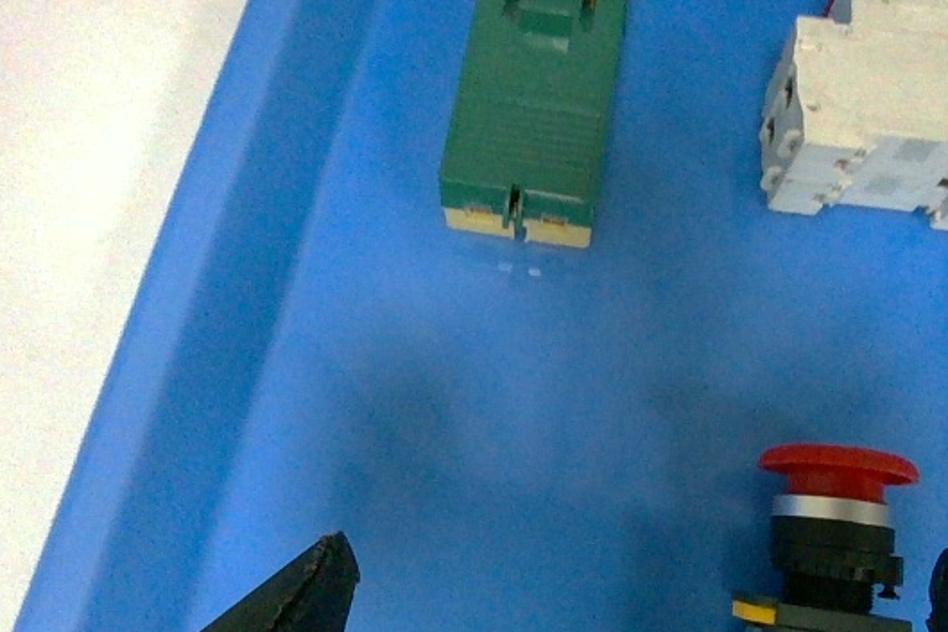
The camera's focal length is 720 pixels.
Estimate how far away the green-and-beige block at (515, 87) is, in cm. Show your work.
Physical size ≈ 4.3 cm
Endpoints: (461, 79), (612, 103)
Size in pixels = √((612 − 461)² + (103 − 79)²) = 153 px
Depth = focal length × physical size ÷ size in pixels = 720 × 4.3 ÷ 153 = 20.2 cm
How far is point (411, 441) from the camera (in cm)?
19.9
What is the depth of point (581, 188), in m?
0.191
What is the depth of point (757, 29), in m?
0.240
